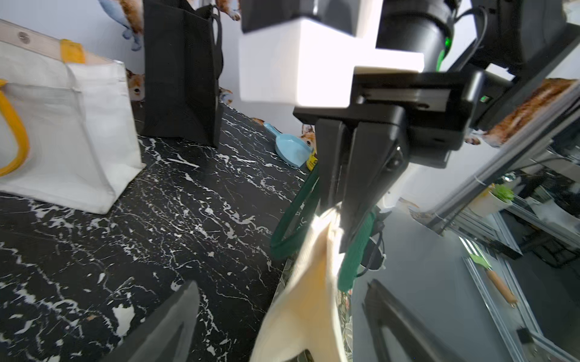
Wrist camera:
the canvas bag located at (67,101) lateral side relative to the gripper = Left
the canvas bag located at (67,101) forward offset from fingertips along the gripper's pointing direction = 22 centimetres
